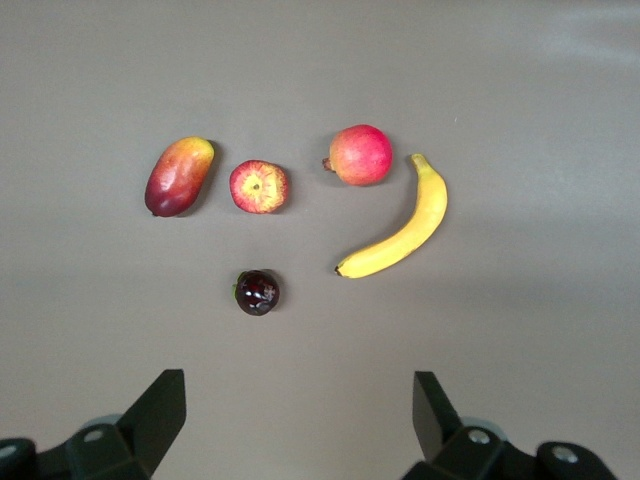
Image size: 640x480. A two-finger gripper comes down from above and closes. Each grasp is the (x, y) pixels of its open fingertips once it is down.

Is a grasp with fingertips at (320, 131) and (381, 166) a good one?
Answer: No

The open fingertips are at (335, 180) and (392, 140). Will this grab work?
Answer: Yes

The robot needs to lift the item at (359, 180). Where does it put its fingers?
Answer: [[341, 126], [373, 189]]

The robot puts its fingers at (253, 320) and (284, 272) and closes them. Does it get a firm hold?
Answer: Yes

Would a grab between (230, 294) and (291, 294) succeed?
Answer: Yes

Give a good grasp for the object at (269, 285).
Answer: [[238, 266], [279, 310]]

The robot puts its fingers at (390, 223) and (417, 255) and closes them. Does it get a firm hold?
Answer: Yes

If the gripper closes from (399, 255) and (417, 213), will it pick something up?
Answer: No

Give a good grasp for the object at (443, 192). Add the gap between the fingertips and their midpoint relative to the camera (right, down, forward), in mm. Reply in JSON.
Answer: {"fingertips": [[391, 223], [425, 247]], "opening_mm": 57, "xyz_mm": [115, -12, 525]}

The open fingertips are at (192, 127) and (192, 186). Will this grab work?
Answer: No

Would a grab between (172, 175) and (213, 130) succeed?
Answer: No

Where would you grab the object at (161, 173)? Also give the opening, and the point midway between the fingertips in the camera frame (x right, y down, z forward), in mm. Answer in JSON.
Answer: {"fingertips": [[157, 156], [214, 179]], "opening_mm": 86, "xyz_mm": [-187, -104, 527]}

